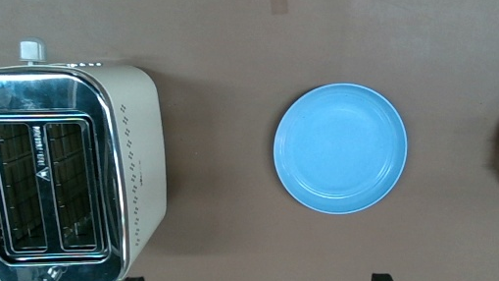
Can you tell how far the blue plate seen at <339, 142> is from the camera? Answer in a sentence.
The camera is 22.6 inches from the blue plate seen at <339, 142>.
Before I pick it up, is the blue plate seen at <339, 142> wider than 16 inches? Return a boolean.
False
